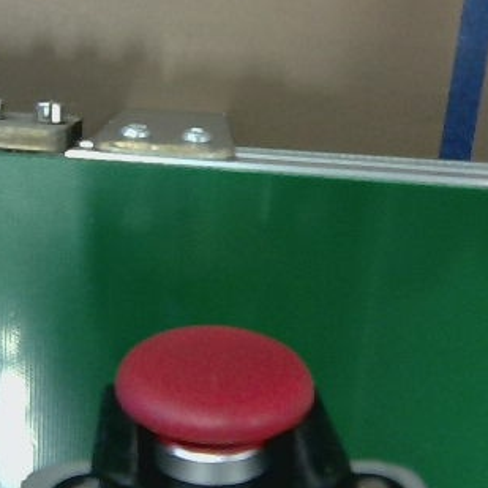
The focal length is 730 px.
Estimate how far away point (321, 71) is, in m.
0.234
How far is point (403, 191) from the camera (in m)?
0.169
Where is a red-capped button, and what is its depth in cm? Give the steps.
Position in the image: (217, 387)
Endpoints: (116, 386), (313, 386)
Size in the image = 313 - 116 = 197 px
Physical size: about 3.8 cm
Distance = focal length * physical size / size in the image = 730 * 3.8 / 197 = 14.1 cm
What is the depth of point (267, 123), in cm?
23.8
